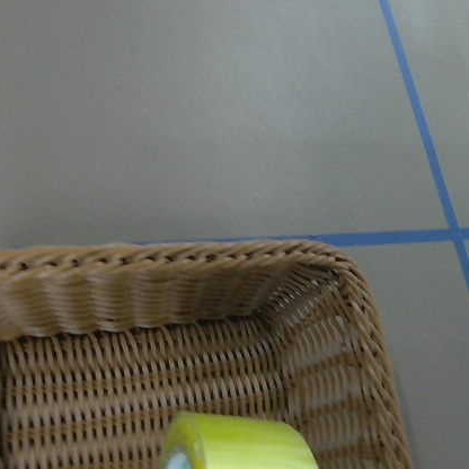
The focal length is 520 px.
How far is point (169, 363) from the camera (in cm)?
30.5
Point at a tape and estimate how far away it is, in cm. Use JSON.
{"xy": [201, 441], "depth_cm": 22.3}
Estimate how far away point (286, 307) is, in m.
0.322
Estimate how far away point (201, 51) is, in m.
0.417
